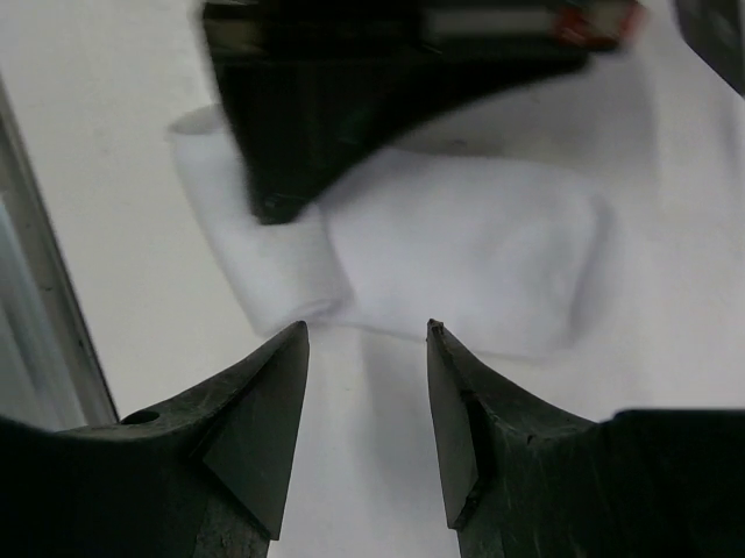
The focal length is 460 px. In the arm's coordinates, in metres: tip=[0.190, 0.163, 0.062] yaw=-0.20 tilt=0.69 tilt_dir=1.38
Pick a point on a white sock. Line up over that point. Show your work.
White sock: pixel (466, 257)
Where the gripper would land: (372, 295)
Offset right in the picture ~ 0.042 m
Offset up in the picture ~ 0.017 m
Picture right, in the arm's axes = (cos(yaw), sin(yaw)) = (cos(-0.20), sin(-0.20)) = (0.980, -0.199)
Picture up, in the arm's axes = (-sin(yaw), cos(yaw)) = (0.199, 0.980)
Move = offset right * picture right + offset up * picture up = 0.042 * (0.980, -0.199) + 0.017 * (0.199, 0.980) = (0.045, 0.008) m
New position = tip + move = (0.190, 0.163) + (0.045, 0.008) = (0.235, 0.171) m
Length of the move = sqrt(0.045**2 + 0.008**2) = 0.046 m
Lined up already (within 0.02 m)? 0.046 >= 0.02, so no
